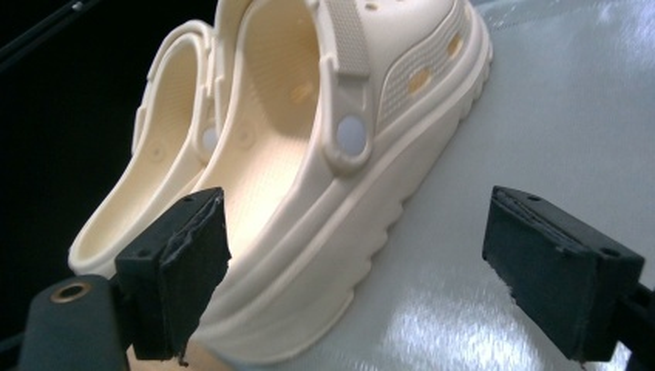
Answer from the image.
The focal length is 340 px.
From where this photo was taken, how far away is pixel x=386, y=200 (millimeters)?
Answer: Roughly 151 mm
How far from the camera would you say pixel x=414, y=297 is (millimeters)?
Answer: Roughly 136 mm
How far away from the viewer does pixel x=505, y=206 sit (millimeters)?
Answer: Roughly 82 mm
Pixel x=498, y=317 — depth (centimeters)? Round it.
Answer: Roughly 12 cm
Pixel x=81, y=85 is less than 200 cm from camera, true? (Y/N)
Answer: Y
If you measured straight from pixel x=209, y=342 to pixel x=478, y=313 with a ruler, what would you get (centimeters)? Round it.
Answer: Roughly 10 cm
